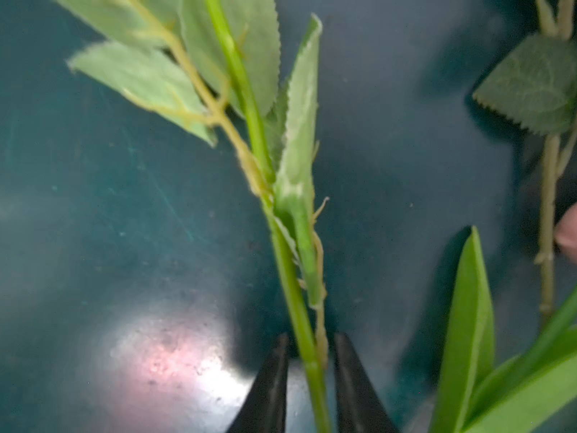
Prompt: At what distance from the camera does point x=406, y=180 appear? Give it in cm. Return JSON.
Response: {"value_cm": 9}

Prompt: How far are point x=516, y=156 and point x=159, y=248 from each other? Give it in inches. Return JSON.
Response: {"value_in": 5}

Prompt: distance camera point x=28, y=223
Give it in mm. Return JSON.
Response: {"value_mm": 90}

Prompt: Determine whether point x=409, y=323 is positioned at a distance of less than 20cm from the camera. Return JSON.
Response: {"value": true}

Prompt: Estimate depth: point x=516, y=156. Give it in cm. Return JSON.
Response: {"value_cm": 9}

